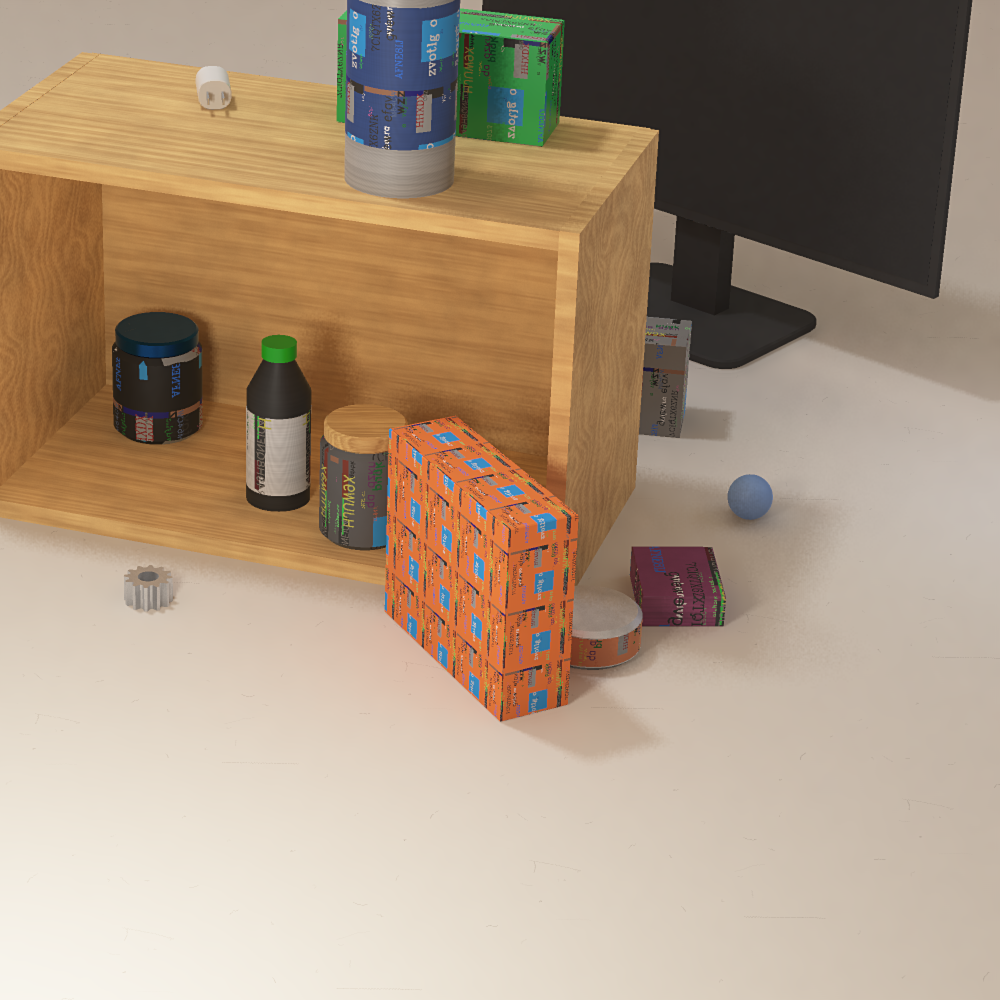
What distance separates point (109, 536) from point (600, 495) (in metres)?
0.420

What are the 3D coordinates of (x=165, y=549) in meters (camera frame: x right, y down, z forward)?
(-0.283, 0.042, 2.525)

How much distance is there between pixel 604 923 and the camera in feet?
6.746

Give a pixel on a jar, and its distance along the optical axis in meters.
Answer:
(157, 378), 2.633 meters

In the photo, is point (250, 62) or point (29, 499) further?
point (250, 62)

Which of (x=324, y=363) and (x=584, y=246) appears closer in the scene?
(x=584, y=246)

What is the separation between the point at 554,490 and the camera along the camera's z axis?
2.397m

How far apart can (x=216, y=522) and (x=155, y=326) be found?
221 millimetres

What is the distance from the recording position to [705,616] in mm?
2436

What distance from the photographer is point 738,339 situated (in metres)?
2.949

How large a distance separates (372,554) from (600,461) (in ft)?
0.678

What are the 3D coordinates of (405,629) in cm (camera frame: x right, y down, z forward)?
(-7.6, 10.5, 241.2)

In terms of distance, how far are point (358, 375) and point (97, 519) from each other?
0.977ft

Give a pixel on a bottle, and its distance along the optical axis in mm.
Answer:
[278,429], 2525 mm

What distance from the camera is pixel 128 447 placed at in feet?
8.731

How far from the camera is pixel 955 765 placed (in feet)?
7.419

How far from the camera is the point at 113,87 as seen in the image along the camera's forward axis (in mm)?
2561

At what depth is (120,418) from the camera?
2.666m

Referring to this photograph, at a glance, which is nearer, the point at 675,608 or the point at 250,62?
the point at 675,608
